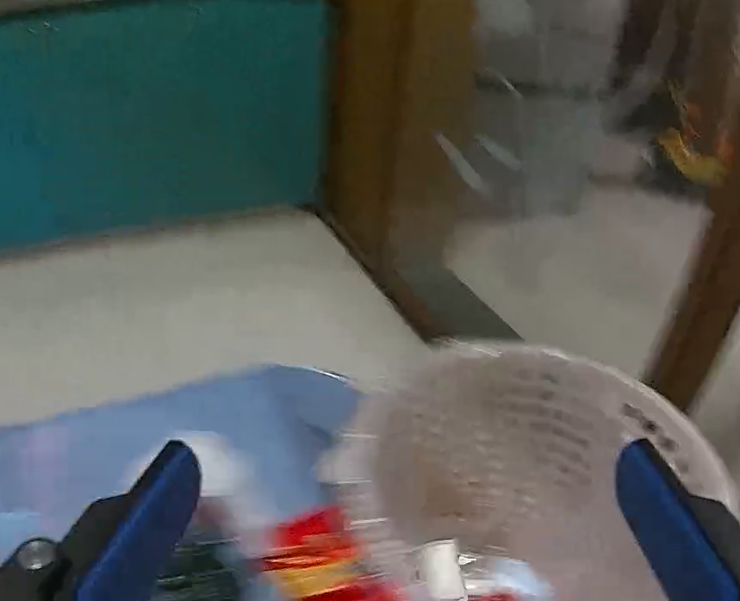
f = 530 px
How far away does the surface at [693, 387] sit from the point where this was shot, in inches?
About 23.5 inches.
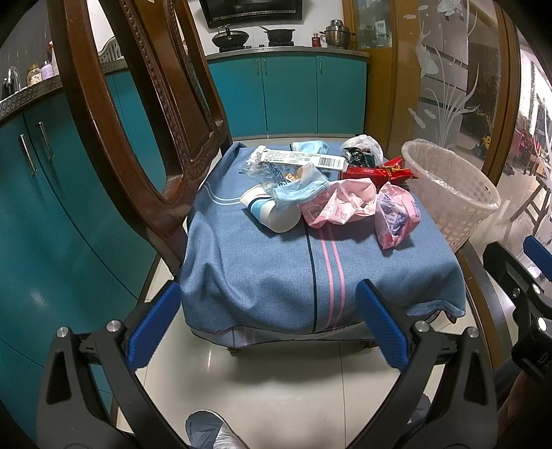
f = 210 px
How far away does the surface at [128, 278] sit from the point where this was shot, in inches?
About 23.1 inches.
